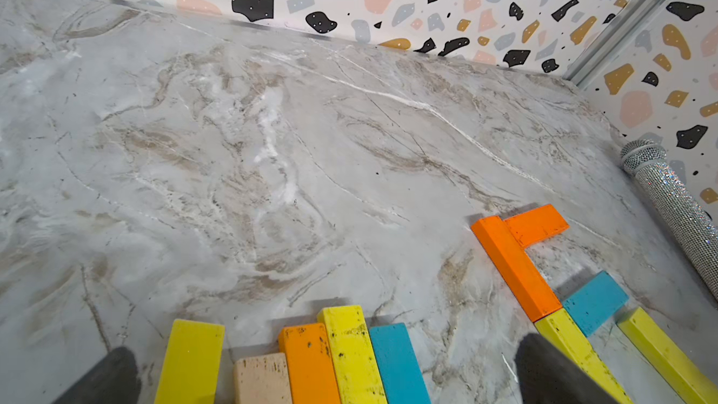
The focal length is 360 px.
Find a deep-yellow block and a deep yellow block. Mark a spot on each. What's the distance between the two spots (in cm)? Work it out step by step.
Deep-yellow block: at (184, 401), depth ≈ 18.7 cm
Deep yellow block: at (555, 326), depth ≈ 29.7 cm
Offset across the image ≈ 26.4 cm
Depth offset = 29.7 - 18.7 = 11.0 cm
Total distance = √(offset across the image² + depth offset²) = √(26.4² + 11.0²) = 28.6 cm
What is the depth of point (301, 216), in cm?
30.1
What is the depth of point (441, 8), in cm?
56.2
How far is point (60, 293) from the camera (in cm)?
21.2
